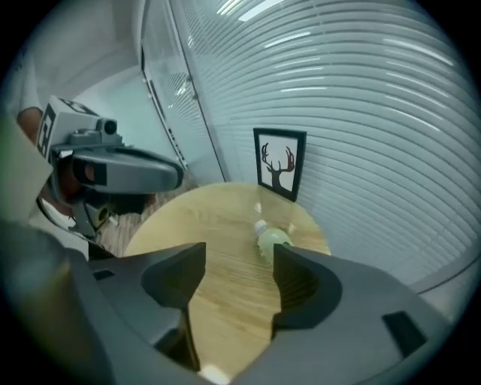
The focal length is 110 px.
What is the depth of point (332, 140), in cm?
19.8
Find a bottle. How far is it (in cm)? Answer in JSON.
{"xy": [272, 239], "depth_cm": 20.3}
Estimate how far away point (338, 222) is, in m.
0.28
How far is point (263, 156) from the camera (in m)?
0.34
